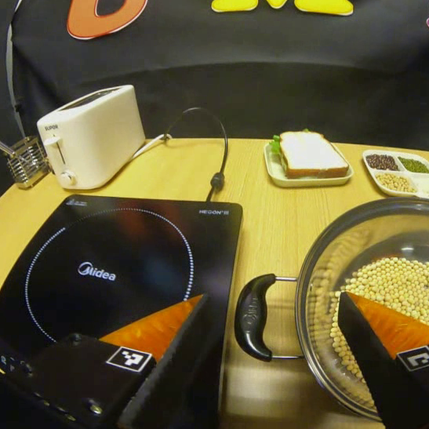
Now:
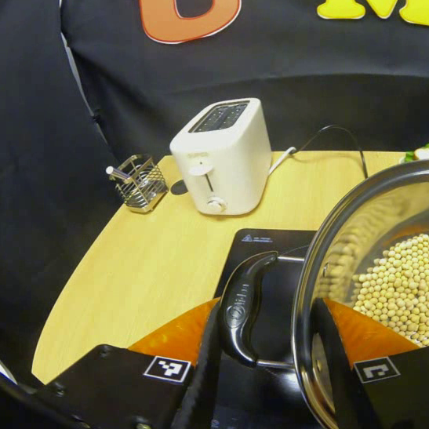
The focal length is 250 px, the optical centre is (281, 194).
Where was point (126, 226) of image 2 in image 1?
[13, 200]
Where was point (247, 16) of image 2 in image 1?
[149, 13]
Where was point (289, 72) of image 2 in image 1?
[174, 62]
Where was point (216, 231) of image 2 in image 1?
hidden
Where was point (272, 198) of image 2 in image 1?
[124, 177]
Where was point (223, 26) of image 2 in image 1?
[127, 22]
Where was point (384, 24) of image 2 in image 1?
[278, 14]
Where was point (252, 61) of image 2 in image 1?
[144, 53]
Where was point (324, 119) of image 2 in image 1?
[204, 108]
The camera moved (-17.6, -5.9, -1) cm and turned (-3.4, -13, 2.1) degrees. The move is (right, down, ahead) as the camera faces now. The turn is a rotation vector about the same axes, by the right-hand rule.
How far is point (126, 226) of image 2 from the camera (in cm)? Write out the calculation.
In image 1: (13, 200)
Lens distortion: too large to triangulate
Estimated depth ≈ 42.3 cm
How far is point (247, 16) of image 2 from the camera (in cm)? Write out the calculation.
In image 1: (149, 13)
Lens distortion: too large to triangulate
Estimated depth ≈ 43.8 cm
